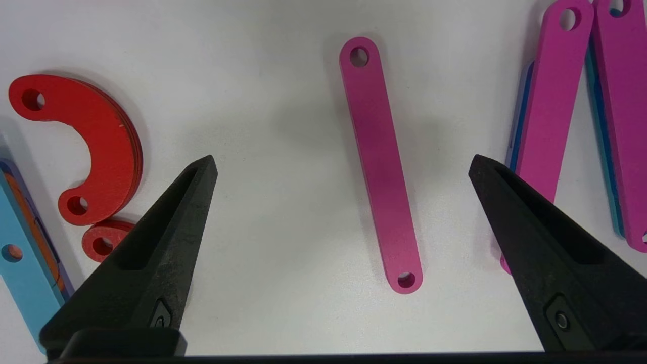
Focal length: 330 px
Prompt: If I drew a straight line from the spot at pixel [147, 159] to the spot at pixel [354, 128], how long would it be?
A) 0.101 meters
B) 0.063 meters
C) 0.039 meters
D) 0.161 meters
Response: A

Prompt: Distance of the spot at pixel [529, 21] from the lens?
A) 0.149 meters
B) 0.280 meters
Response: A

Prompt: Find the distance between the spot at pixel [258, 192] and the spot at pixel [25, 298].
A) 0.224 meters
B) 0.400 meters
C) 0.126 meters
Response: C

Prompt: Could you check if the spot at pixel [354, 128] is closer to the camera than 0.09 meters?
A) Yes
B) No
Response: B

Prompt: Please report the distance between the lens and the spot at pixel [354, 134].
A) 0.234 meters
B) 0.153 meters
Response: B

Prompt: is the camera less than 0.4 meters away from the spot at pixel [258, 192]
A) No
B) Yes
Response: B

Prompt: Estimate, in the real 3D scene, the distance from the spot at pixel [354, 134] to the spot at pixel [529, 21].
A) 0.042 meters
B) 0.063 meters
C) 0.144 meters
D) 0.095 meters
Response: D

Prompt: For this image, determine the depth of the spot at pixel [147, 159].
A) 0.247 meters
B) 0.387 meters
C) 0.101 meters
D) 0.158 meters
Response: D

